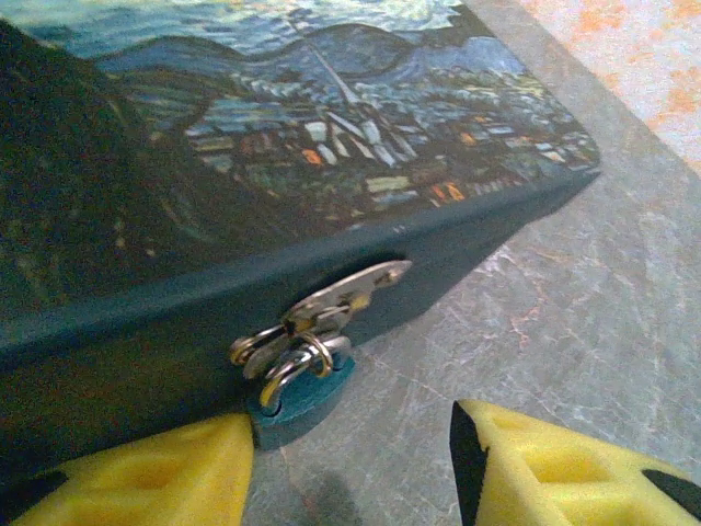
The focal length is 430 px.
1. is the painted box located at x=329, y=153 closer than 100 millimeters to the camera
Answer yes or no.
Yes
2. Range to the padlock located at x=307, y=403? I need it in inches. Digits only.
3.8
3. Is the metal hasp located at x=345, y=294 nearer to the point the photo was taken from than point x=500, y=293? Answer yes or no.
Yes
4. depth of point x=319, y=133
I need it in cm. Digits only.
7.5
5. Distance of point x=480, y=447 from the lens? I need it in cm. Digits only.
7.4
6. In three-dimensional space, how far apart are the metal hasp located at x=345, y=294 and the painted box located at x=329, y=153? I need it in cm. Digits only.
2.4
